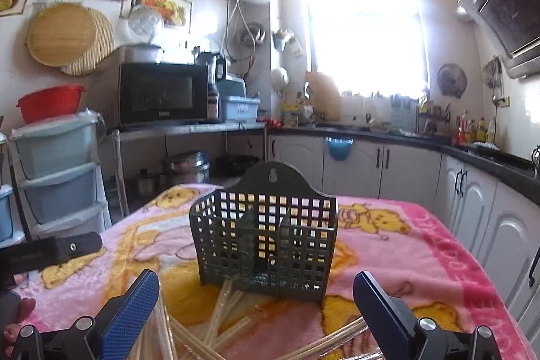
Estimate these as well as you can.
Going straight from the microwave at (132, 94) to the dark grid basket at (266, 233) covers 82.4cm.
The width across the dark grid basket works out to 17.4cm.
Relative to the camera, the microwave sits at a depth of 74.8cm.
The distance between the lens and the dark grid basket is 26.4cm.
